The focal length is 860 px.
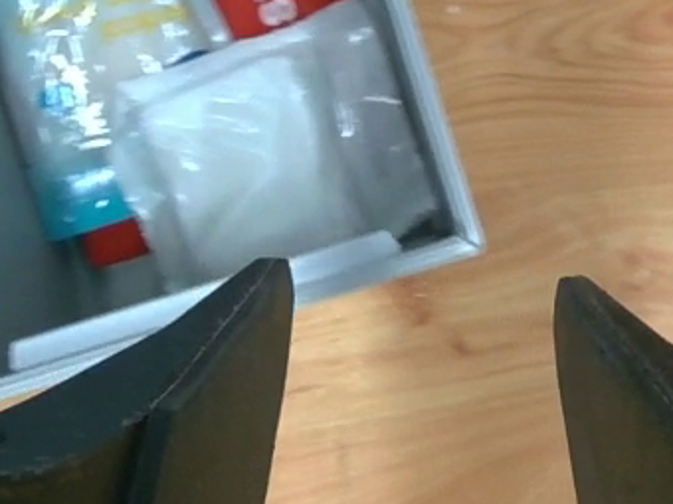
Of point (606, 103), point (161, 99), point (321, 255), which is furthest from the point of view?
point (606, 103)

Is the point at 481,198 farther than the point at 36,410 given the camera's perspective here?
Yes

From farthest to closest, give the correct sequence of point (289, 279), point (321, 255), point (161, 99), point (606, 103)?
1. point (606, 103)
2. point (161, 99)
3. point (321, 255)
4. point (289, 279)

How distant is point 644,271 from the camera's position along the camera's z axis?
0.34 m

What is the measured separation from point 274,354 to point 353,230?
0.646 ft

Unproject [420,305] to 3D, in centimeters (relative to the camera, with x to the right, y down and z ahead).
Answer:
(3.5, 2.1, 35.0)

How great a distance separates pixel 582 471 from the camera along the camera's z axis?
12.1cm

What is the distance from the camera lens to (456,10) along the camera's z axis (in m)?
0.35

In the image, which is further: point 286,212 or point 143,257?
point 143,257

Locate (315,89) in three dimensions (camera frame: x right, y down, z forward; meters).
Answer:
(-0.007, -0.062, 0.322)

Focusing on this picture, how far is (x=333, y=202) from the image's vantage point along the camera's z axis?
327 mm

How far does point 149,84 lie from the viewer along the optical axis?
317 mm

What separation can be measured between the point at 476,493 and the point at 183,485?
0.28m

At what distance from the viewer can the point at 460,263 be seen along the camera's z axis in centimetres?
34.9

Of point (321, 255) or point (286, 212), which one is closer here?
point (321, 255)

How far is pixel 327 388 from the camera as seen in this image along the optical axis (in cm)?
35.4

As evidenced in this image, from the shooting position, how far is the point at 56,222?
0.34m

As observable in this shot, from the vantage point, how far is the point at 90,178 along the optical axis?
0.33 meters

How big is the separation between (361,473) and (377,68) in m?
0.16

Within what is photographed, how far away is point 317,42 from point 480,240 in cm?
12.9

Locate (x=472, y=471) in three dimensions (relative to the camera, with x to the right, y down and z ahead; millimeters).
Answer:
(55, 88, 349)

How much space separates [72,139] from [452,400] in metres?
0.18

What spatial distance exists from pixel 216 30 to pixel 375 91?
0.214ft
